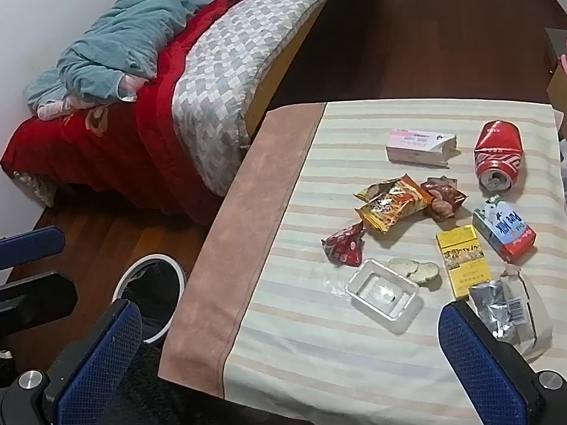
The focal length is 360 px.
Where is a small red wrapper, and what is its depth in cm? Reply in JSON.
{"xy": [343, 244], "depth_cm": 51.3}
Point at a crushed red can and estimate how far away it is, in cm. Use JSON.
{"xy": [500, 155], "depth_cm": 46.4}
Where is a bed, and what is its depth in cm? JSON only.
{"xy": [206, 39], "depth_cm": 117.5}
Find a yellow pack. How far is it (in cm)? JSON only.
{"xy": [464, 260], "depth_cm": 43.6}
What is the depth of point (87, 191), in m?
1.780
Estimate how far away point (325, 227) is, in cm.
56.8
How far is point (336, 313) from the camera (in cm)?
47.5
